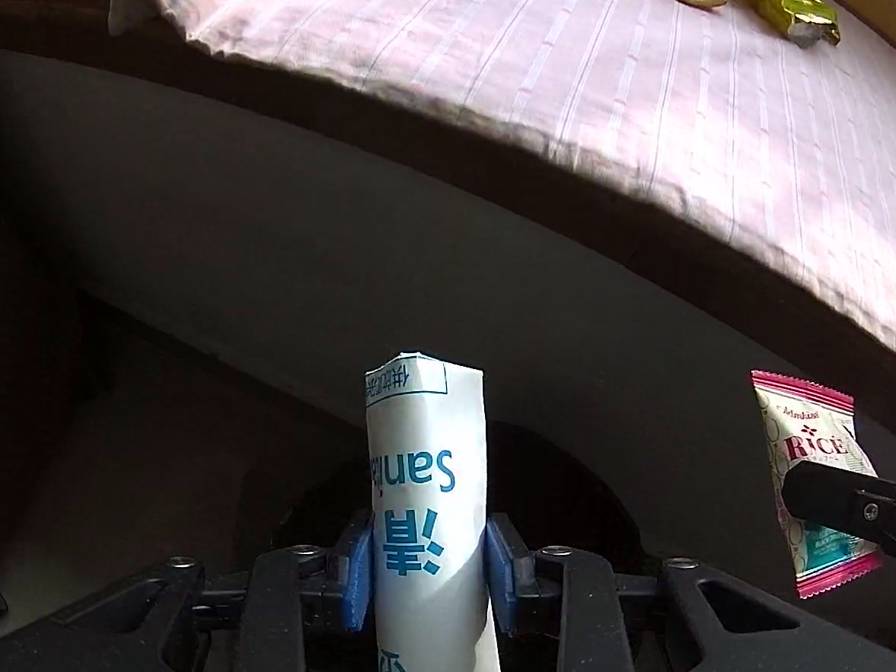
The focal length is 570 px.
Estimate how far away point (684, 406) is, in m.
0.43
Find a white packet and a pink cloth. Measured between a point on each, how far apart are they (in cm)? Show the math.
White packet: pixel (423, 405), depth ≈ 13.2 cm
Pink cloth: pixel (521, 27), depth ≈ 25.0 cm
Offset in the image plane ≈ 19.7 cm
Depth offset = 25.0 − 13.2 = 11.8 cm
Straight-line distance = √(offset in the image plane² + depth offset²) = √(19.7² + 11.8²) = 23.0 cm
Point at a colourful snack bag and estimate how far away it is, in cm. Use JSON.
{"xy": [808, 418], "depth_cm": 17.6}
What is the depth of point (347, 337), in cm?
55.7
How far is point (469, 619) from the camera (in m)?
0.12
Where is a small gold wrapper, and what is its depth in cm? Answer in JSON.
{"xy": [787, 6], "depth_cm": 30.7}
